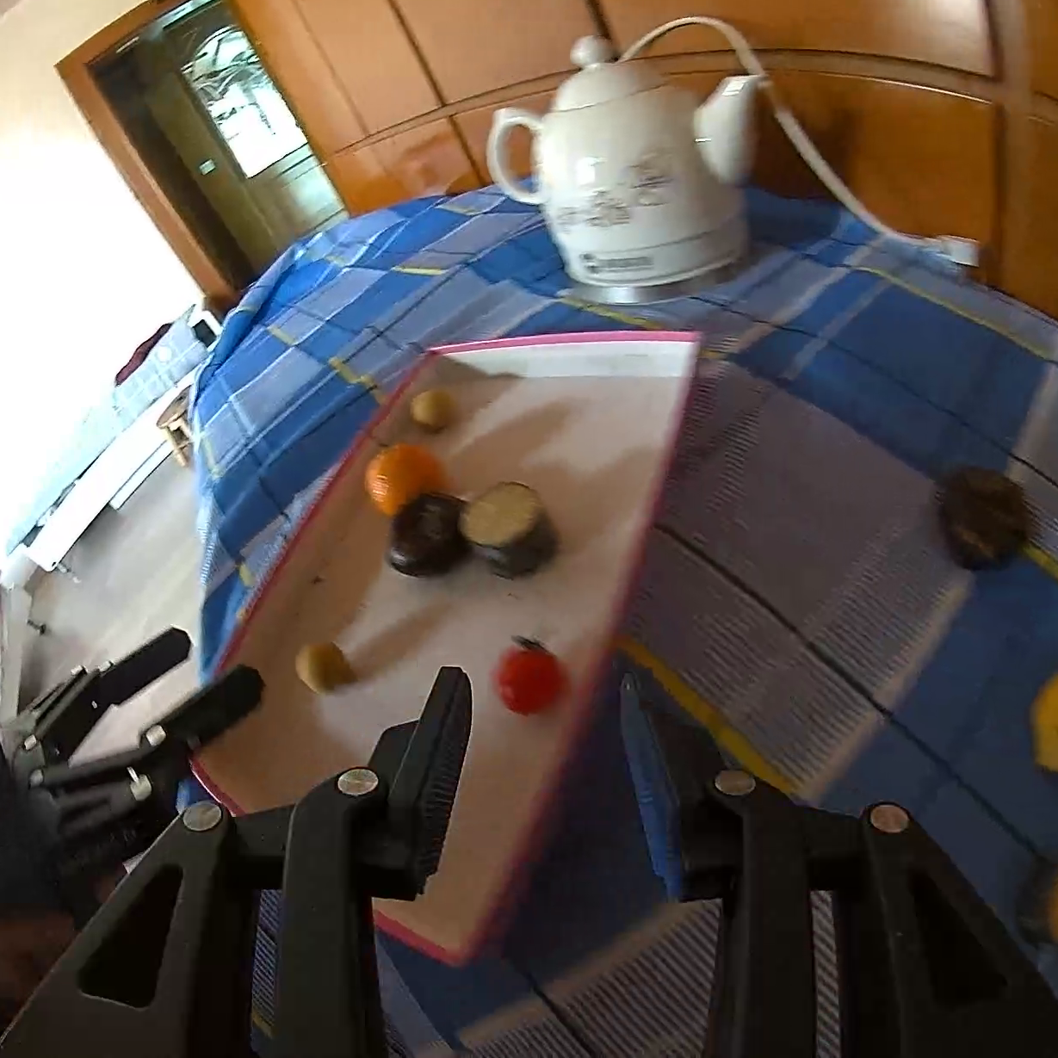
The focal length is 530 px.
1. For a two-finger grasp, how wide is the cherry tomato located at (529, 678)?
0.024 metres
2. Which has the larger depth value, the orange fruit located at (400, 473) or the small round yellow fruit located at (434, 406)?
The small round yellow fruit
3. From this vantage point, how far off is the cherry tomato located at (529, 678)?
0.182 metres
